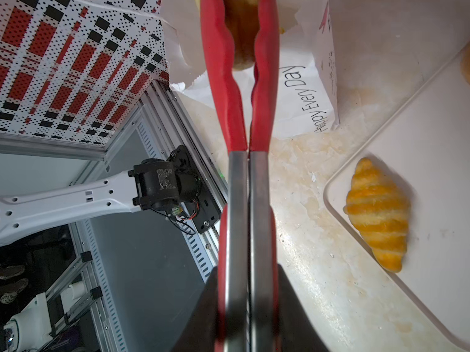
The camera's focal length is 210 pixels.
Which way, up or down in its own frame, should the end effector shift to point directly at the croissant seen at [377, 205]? Go down.
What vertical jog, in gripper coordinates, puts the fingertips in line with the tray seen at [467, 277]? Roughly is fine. Move 0.16 meters down.
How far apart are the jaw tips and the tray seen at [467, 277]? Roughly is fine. The tray is 0.35 meters away.
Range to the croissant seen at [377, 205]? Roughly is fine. Its depth is about 0.28 meters.
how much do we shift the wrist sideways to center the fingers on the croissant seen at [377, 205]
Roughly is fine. Should be 0.18 meters to the right.
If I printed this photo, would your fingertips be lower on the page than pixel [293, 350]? No.
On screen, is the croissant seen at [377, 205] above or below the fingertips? In the picture, the croissant seen at [377, 205] is above the fingertips.
